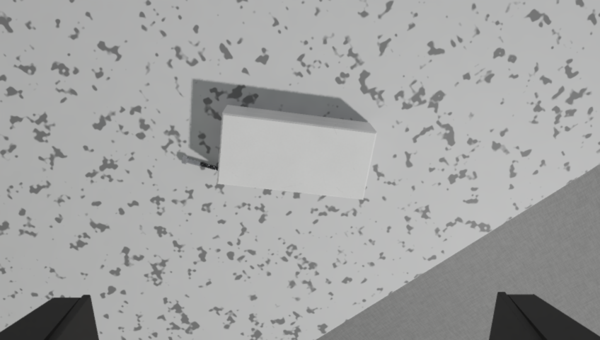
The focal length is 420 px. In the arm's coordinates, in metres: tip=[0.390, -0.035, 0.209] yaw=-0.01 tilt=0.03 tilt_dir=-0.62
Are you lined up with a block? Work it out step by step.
Block: at (294, 152)
Spot straight below the gripper: (288, 152)
Offset right in the image ≈ 0.003 m
Offset up in the image ≈ 0.000 m
Image right, in the arm's axes = (cos(yaw), sin(yaw)) = (cos(-0.01), sin(-0.01)) = (1.000, -0.010)
Image up, in the arm's axes = (-sin(yaw), cos(yaw)) = (0.010, 1.000)
Move = offset right × image right + offset up × image up = 0.003 × (1.000, -0.010) + 0.000 × (0.010, 1.000) = (0.003, 0.000) m
Target = tip + move = (0.390, -0.035) + (0.003, 0.000) = (0.393, -0.035) m
Distance to move = √(0.003² + 0.000²) = 0.003 m
Lined up (within 0.02 m)? 0.003 < 0.02, so yes
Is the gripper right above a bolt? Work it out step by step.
Bolt: at (197, 163)
Spot straight below the gripper: (288, 152)
Offset right in the image ≈ -0.055 m
Offset up in the image ≈ -0.013 m
Image right, in the arm's axes = (cos(yaw), sin(yaw)) = (cos(-0.01), sin(-0.01)) = (1.000, -0.010)
Image up, in the arm's axes = (-sin(yaw), cos(yaw)) = (0.010, 1.000)
Move = offset right × image right + offset up × image up = -0.055 × (1.000, -0.010) + (-0.013) × (0.010, 1.000) = (-0.055, -0.012) m
Target = tip + move = (0.390, -0.035) + (-0.055, -0.012) = (0.335, -0.047) m
Distance to move = √((-0.055)² + (-0.012)²) = 0.056 m
Lined up (within 0.02 m)? 0.056 ≥ 0.02, so no
